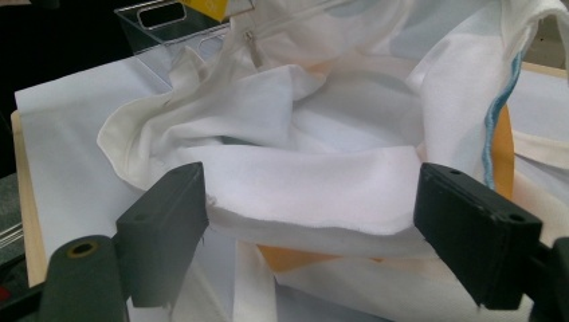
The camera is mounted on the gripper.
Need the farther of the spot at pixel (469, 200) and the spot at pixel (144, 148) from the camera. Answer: the spot at pixel (144, 148)
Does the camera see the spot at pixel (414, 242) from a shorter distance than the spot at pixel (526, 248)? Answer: no
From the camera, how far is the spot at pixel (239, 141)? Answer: approx. 0.238 m
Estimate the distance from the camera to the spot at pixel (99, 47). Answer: approx. 0.787 m
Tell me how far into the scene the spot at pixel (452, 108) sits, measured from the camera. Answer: approx. 0.177 m
